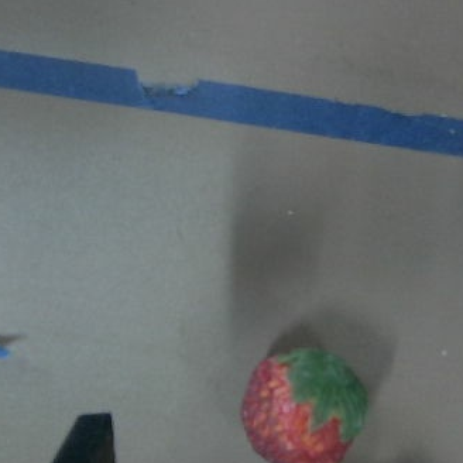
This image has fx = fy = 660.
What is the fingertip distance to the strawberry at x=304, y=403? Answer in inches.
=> 0.3
